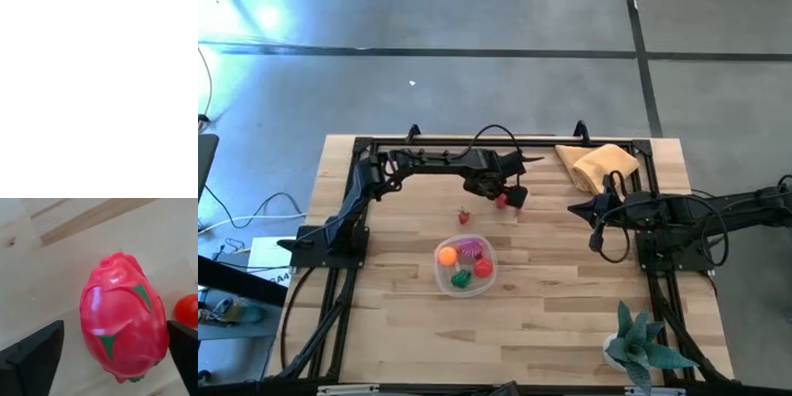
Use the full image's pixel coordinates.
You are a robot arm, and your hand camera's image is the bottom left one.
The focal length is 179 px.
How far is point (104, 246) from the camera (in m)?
0.116
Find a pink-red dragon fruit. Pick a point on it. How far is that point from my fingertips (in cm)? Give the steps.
Where the fingertips would meet: pixel (119, 329), depth ≈ 11.0 cm
Pink-red dragon fruit: pixel (124, 324), depth ≈ 8.2 cm
Forward = object depth − fingertip depth = 8.2 − 11.0 = -2.8 cm
Right of the fingertips ≈ 0.0 cm
Down from the fingertips ≈ -0.7 cm
Total distance = √(forward² + right² + down²) = √((-2.8)² + 0.0² + (-0.7)²) = 2.9 cm
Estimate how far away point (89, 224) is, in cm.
11.3
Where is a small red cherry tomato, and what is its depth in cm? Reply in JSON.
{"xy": [193, 310], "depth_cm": 11.7}
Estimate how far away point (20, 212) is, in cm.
10.5
